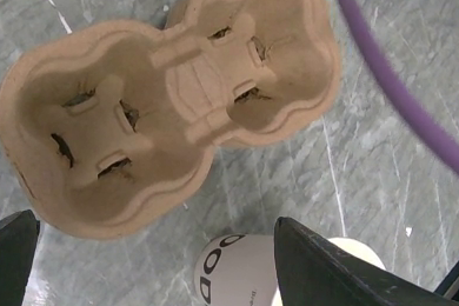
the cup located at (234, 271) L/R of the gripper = right
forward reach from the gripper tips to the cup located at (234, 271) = 2.0 inches
